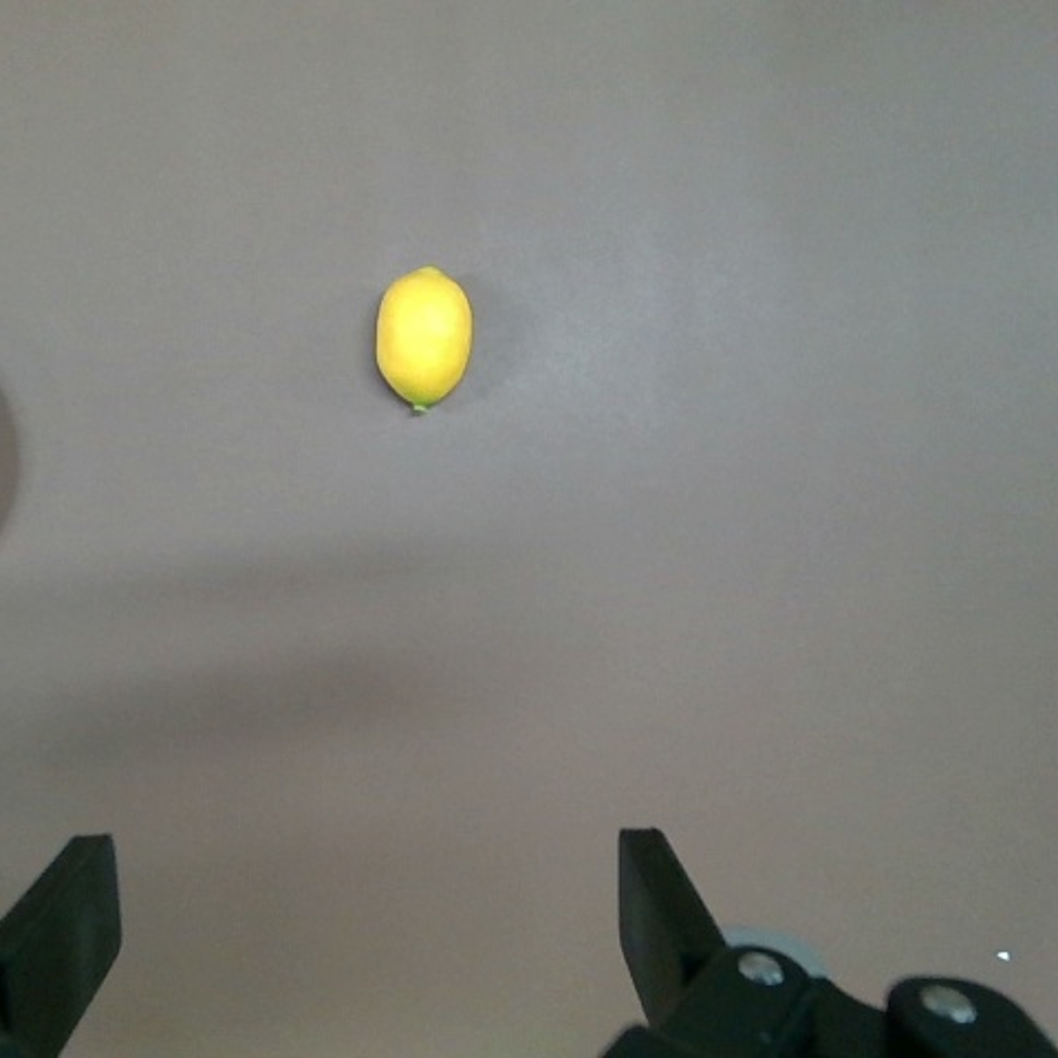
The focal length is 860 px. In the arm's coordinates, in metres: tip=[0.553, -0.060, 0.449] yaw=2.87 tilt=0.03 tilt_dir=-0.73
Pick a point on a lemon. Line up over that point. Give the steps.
Lemon: at (424, 318)
Going straight down, the gripper lands at: (424, 551)
Offset right in the image ≈ 0.003 m
Offset up in the image ≈ 0.156 m
Image right, in the arm's axes = (cos(yaw), sin(yaw)) = (cos(2.87), sin(2.87)) = (-0.963, 0.268)
Image up, in the arm's axes = (-sin(yaw), cos(yaw)) = (-0.268, -0.963)
Move = offset right × image right + offset up × image up = 0.003 × (-0.963, 0.268) + 0.156 × (-0.268, -0.963) = (-0.045, -0.149) m
Goal = tip + move = (0.553, -0.060) + (-0.045, -0.149) = (0.508, -0.209) m
Length of the move = √((-0.045)² + (-0.149)²) = 0.156 m
Already lined up (within 0.02 m)? 0.156 ≥ 0.02, so no
